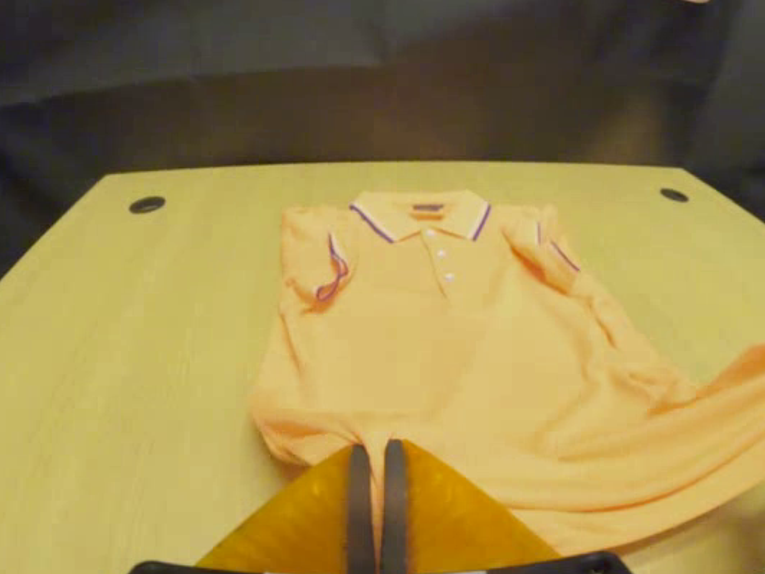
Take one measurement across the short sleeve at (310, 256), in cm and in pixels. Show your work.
Real size ≈ 8.1 cm
Edge pixels: (281, 256), (351, 256)
Size in the image = 351 - 281 = 70 px
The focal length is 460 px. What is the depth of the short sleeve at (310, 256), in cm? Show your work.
Depth = focal length × real size / size in the image = 460 × 8.1 / 70 = 53.2 cm
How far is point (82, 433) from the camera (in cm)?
29.7
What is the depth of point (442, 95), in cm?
76.1
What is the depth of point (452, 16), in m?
0.684
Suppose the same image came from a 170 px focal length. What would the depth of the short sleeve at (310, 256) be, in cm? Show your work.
Depth = focal length × real size / size in the image = 170 × 8.1 / 70 = 19.7 cm
